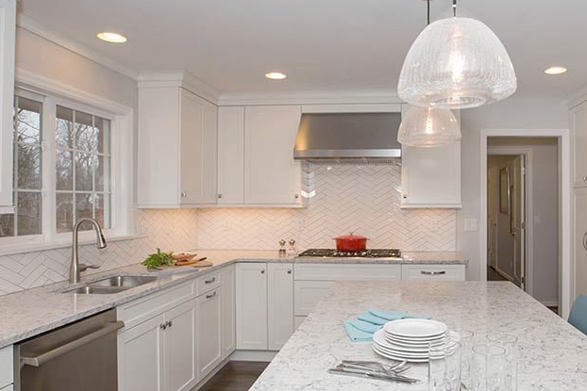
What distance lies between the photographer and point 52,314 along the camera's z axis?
2.08 metres

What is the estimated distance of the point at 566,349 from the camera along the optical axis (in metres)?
1.30

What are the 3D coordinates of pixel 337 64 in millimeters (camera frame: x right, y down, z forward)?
(341, -948, 3246)

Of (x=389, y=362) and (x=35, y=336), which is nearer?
(x=389, y=362)

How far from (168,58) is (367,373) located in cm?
279

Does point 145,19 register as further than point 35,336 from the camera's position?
Yes

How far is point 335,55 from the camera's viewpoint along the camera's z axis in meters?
3.05

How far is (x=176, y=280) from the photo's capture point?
2.98m

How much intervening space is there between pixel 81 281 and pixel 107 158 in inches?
41.3

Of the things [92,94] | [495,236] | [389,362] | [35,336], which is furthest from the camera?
[495,236]

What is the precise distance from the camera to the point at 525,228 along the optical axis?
5510 mm

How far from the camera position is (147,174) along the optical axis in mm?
3693

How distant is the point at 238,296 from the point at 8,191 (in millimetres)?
2114

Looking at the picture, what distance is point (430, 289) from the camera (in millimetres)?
2258

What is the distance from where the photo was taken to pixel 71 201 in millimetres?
3149

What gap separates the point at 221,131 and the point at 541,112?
307 cm

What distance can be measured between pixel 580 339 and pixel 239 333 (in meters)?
3.05

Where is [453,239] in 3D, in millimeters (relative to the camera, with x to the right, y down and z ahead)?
(1567, 434, 4082)

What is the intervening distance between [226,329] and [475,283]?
2186 mm

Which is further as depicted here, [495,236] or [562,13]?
[495,236]

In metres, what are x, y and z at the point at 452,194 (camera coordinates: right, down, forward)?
(1.46, -0.01, 3.84)

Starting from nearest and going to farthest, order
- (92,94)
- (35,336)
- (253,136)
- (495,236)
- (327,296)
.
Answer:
(35,336) < (327,296) < (92,94) < (253,136) < (495,236)

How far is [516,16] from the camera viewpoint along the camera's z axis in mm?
2263
